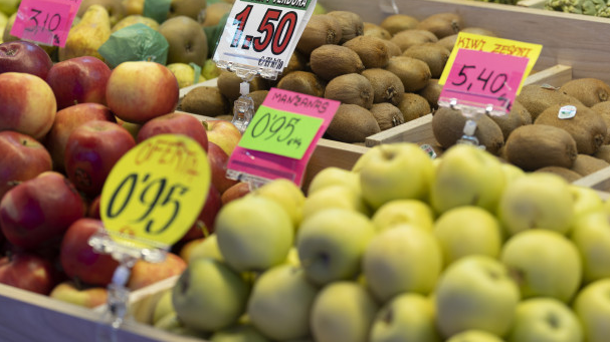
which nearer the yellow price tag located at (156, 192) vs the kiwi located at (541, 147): yellow price tag
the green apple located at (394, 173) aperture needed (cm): 6
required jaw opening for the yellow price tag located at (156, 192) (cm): 11
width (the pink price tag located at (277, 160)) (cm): 7
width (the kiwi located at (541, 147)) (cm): 4
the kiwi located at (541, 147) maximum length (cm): 7
